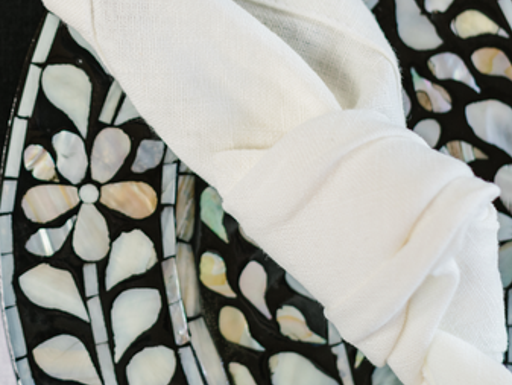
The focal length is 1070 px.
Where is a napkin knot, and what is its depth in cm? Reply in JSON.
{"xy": [380, 235], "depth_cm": 32.6}
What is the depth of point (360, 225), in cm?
32.8
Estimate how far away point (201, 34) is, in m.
0.351
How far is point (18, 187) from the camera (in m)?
0.379
